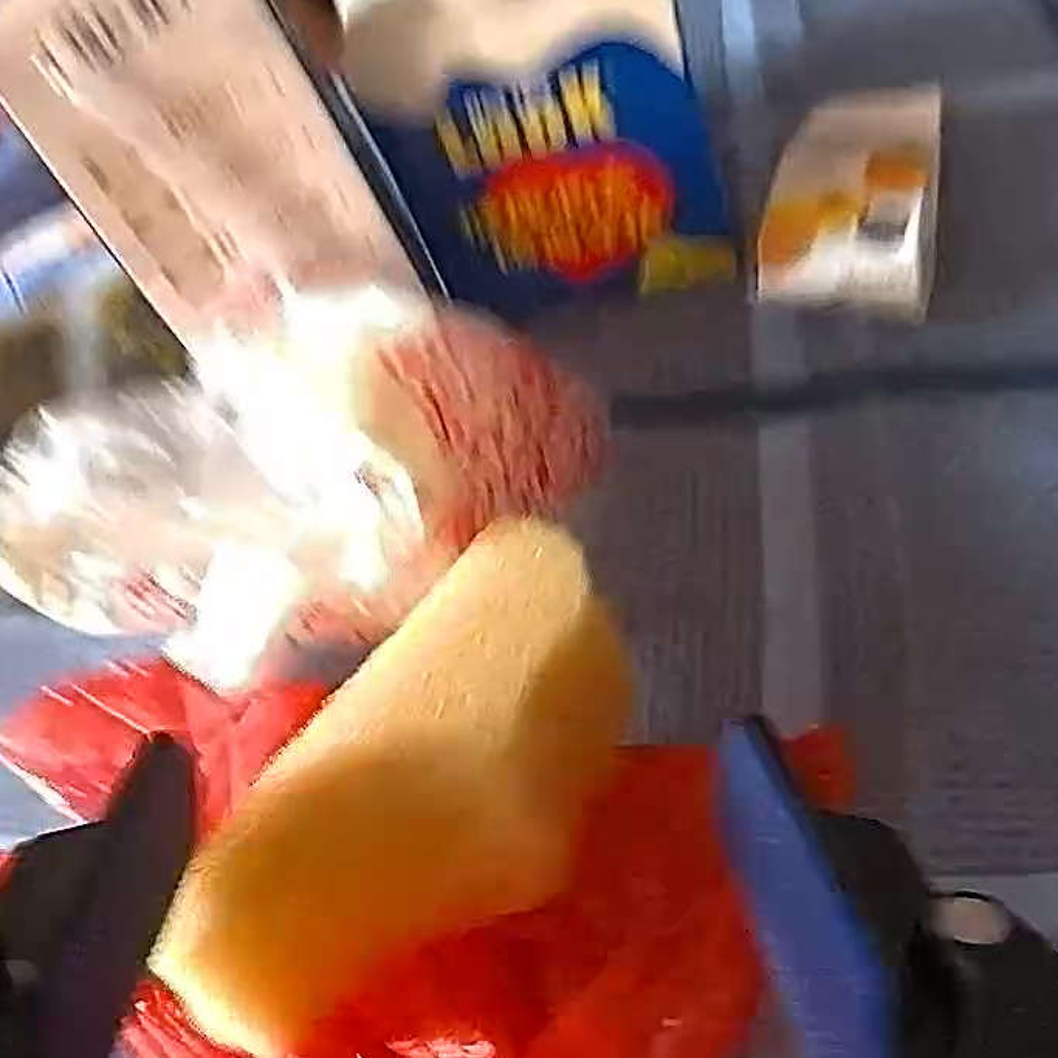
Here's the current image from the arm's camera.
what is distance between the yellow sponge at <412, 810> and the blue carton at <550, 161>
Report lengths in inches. Estimated: 5.7 in.
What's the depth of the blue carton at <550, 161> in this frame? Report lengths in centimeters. That's 20.0 cm.
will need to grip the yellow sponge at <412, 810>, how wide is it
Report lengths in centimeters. I'd say 3.7 cm.
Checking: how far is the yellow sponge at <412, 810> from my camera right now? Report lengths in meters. Roughly 0.111 m from the viewpoint.
